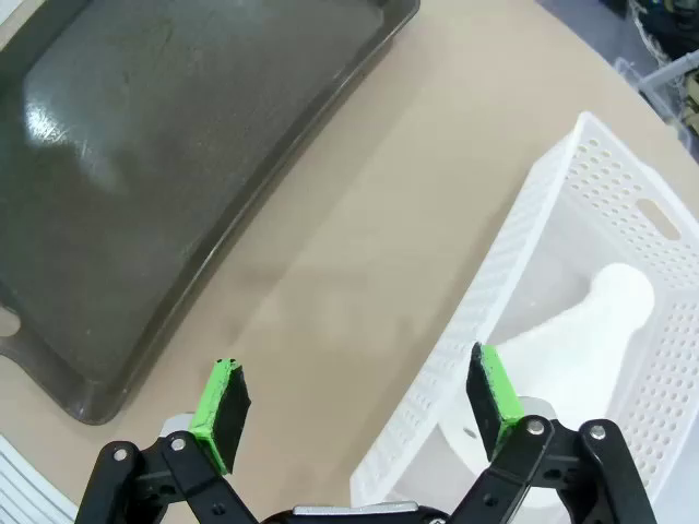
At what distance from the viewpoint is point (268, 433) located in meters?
0.238

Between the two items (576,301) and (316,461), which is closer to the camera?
(316,461)

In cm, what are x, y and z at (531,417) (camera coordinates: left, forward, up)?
(-4.8, 9.2, -3.9)

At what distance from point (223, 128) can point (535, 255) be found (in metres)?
0.240

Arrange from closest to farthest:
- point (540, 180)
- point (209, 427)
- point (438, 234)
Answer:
1. point (209, 427)
2. point (540, 180)
3. point (438, 234)

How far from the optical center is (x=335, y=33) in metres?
0.263

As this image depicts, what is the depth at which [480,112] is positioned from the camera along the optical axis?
10.91 inches

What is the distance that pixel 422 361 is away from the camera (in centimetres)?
25.4

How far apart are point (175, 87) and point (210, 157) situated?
65 mm

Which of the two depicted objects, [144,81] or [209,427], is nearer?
[209,427]

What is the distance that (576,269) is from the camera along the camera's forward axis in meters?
0.277

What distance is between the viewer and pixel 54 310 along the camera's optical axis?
21.9cm

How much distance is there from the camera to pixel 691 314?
0.249 m

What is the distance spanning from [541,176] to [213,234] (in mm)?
217

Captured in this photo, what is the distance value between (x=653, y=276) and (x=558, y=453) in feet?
0.993

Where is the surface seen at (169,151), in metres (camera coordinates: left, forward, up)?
(0.122, 0.239, 0.081)

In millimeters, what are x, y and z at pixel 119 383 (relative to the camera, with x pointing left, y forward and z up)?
(148, 217, -72)

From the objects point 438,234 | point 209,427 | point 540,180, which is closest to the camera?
point 209,427

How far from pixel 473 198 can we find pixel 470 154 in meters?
0.034

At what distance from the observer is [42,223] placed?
222mm

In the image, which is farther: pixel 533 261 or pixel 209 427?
pixel 533 261

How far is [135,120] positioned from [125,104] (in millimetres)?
19

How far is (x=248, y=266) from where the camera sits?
24.4cm
